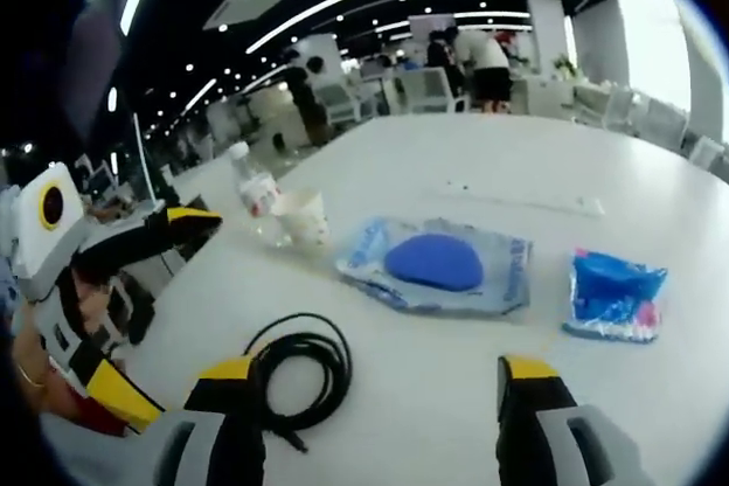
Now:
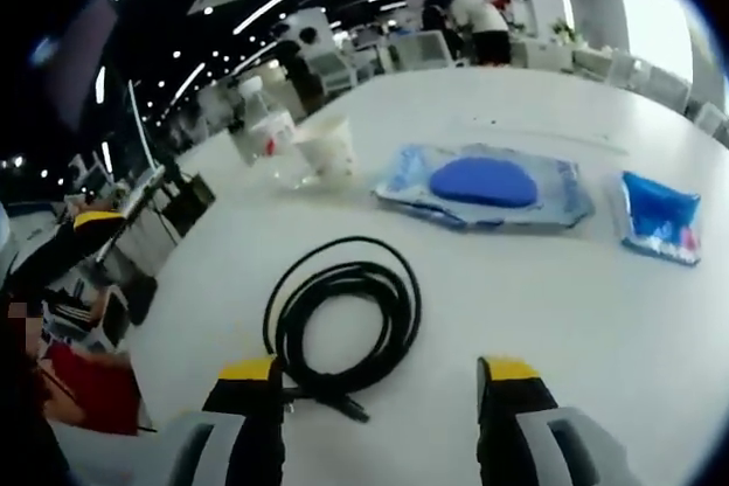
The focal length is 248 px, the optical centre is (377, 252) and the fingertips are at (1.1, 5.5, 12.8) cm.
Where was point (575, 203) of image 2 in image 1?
[514, 292]
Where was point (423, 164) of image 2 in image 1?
[385, 239]
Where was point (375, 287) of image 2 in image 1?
[322, 353]
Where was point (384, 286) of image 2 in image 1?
[328, 356]
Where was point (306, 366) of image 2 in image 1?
[267, 407]
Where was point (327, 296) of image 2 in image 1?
[287, 355]
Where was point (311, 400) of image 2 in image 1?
[268, 431]
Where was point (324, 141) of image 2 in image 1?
[296, 216]
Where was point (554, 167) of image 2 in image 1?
[507, 247]
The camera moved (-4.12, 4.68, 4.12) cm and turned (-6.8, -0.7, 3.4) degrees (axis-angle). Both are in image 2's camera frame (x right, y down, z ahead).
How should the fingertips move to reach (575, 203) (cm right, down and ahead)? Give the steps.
Same point in image 1: (514, 292)
Lens distortion: too large to triangulate
Depth ≈ 16.3 cm
Right of the camera ≈ 17.3 cm
Down from the camera ≈ -4.2 cm
From the fingertips = (right, down, depth) − fingertips = (17.3, -4.2, 16.3) − (1.1, 5.5, 12.8) = (16.2, -9.7, 3.5) cm
Is that point where the fingertips would close? no
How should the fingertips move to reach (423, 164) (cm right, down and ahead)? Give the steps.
Same point in image 1: (385, 239)
Lens distortion: too large to triangulate
Depth ≈ 26.7 cm
Right of the camera ≈ 5.2 cm
Down from the camera ≈ -10.1 cm
From the fingertips = (right, down, depth) − fingertips = (5.2, -10.1, 26.7) − (1.1, 5.5, 12.8) = (4.1, -15.6, 13.9) cm
Is that point where the fingertips would close? no
